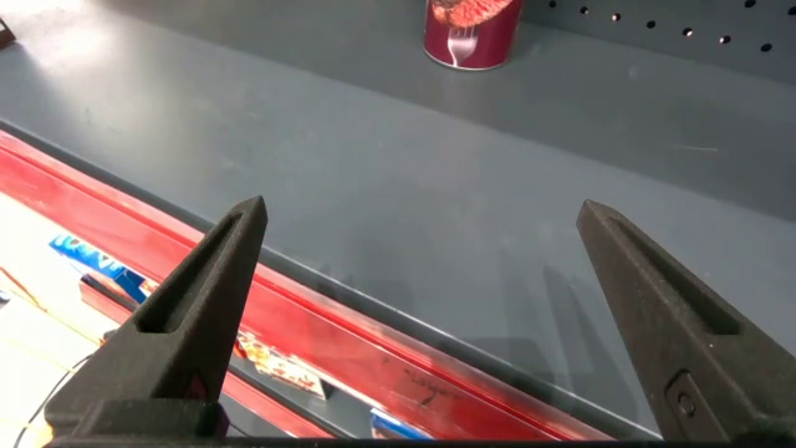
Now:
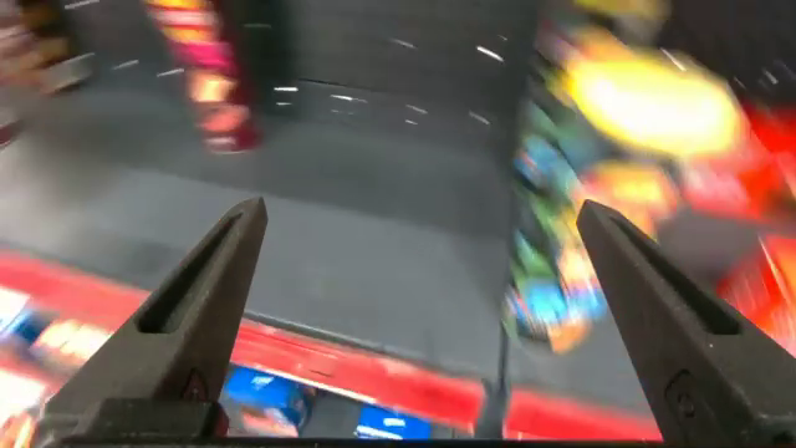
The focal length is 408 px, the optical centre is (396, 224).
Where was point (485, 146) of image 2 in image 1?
out of view
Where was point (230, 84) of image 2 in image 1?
out of view
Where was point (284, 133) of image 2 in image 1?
[546, 49]
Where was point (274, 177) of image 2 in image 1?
[561, 120]
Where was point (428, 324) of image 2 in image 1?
out of view
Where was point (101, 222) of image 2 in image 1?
[285, 161]
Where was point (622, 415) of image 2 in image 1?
out of view
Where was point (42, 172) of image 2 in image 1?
[181, 64]
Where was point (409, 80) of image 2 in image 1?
out of view
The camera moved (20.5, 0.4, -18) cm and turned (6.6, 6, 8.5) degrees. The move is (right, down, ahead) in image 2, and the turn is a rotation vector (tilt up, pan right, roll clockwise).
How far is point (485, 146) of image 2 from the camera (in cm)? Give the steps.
Match in image 1: out of view, so can't triangulate
Estimated depth ≈ 49.4 cm
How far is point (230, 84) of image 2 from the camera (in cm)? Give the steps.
Match in image 1: out of view, so can't triangulate
Estimated depth ≈ 44.4 cm
